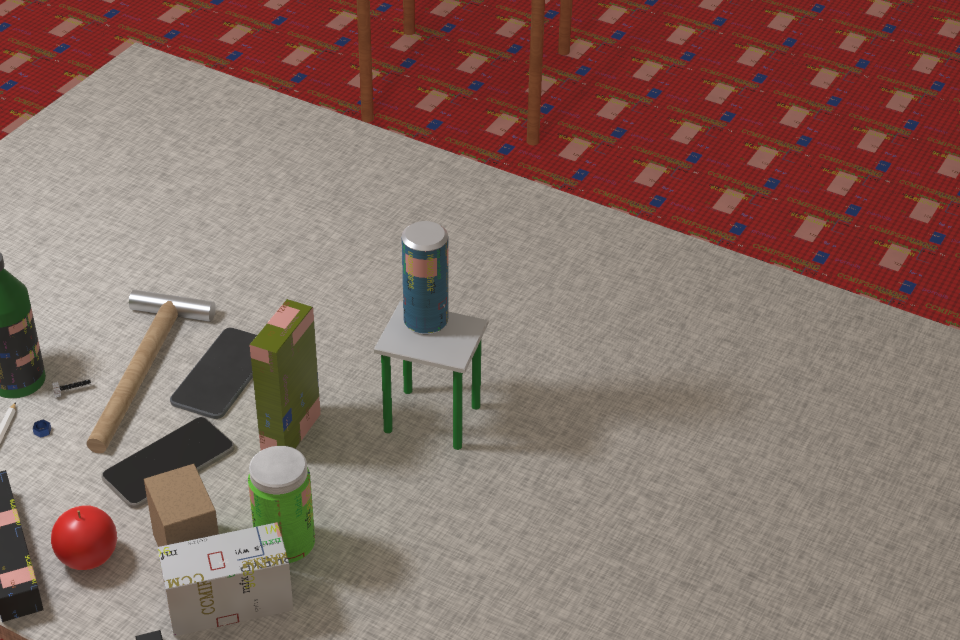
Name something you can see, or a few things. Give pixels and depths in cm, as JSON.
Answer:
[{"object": "phone", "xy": [217, 376], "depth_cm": 213.0}, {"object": "hammer", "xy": [145, 355], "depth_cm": 213.5}]

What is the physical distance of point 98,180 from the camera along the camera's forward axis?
96.49 inches

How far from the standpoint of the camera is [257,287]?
2.27m

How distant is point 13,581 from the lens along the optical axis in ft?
6.03

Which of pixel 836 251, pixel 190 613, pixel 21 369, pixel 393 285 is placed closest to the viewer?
pixel 190 613

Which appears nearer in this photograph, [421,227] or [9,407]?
[421,227]

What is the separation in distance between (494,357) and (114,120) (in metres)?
0.78

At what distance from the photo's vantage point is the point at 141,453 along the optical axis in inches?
79.81

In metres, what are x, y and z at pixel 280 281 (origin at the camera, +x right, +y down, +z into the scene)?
(-0.269, -0.052, 2.284)

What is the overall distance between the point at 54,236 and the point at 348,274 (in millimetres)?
419

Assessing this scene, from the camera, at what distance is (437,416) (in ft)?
6.87

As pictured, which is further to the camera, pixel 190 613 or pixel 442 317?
pixel 442 317

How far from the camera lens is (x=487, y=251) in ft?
7.67

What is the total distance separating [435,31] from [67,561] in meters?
2.46

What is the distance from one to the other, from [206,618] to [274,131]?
942 millimetres

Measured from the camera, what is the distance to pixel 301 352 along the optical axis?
1982 millimetres

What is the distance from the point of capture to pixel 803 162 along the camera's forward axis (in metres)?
3.72

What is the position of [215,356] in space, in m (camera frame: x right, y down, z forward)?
(-0.337, 0.046, 2.158)
